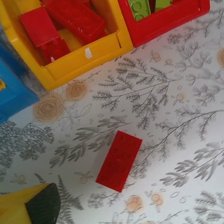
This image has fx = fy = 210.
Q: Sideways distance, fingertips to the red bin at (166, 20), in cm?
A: right 2.9 cm
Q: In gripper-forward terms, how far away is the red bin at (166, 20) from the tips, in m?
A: approximately 0.221 m
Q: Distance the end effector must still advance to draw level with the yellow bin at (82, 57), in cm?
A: approximately 18.0 cm
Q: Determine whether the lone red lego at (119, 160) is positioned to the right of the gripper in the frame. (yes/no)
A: no
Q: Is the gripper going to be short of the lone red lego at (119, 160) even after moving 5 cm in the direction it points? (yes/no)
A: yes
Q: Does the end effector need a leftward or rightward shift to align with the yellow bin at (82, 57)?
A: left
